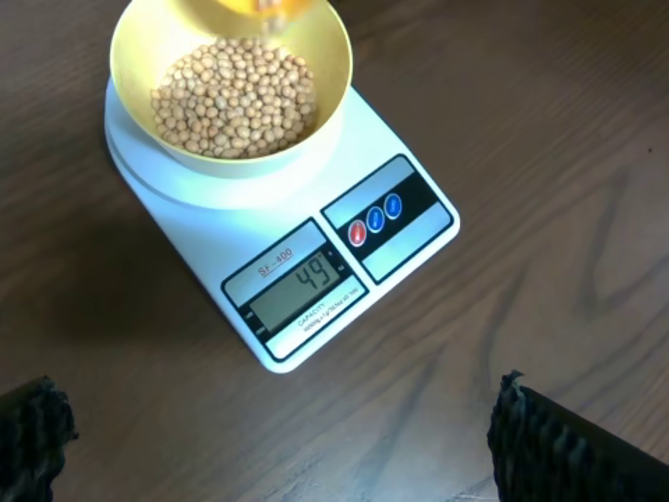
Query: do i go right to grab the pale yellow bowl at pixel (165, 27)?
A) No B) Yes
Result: A)
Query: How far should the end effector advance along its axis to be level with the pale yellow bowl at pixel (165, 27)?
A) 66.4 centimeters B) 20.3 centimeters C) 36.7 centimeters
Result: B)
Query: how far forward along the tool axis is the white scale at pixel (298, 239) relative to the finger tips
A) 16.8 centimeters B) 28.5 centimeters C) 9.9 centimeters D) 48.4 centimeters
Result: A)
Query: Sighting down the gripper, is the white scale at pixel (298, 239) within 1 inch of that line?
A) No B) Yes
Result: A)
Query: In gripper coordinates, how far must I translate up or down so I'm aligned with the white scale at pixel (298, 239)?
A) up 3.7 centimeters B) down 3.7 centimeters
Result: B)
